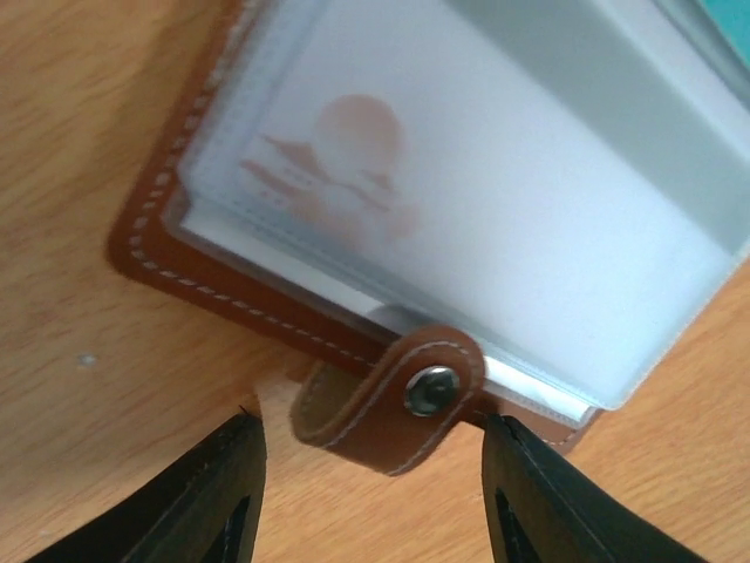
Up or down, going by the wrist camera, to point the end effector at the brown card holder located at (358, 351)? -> up
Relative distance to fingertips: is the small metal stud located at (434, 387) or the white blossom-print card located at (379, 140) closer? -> the small metal stud
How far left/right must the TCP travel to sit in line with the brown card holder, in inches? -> left: 0.1 inches
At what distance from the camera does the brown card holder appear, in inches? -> around 3.0 inches
